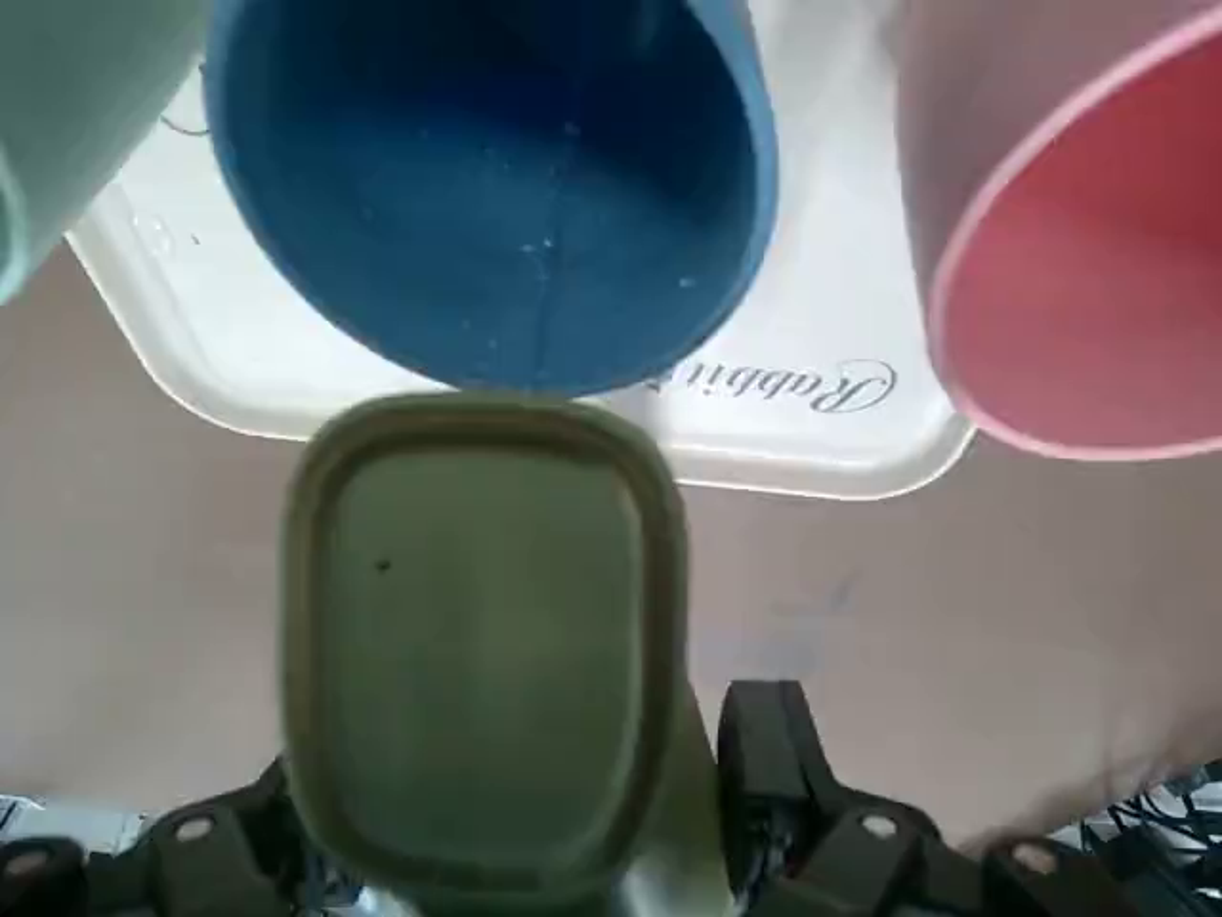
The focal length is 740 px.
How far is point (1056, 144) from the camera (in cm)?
17.4
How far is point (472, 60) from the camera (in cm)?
16.9
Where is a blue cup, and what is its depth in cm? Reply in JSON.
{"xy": [487, 211], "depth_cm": 15.3}
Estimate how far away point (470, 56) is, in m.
0.169
